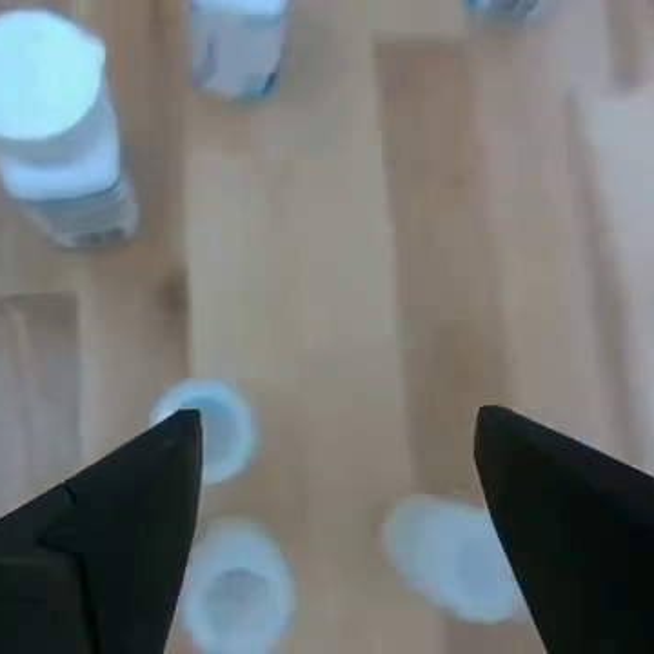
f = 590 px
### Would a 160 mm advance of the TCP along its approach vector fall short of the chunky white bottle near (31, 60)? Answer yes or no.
No.

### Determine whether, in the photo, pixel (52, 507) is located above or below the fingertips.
Below.

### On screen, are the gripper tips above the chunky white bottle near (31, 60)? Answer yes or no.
No.

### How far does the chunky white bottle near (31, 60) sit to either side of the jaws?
Left: 78 mm.

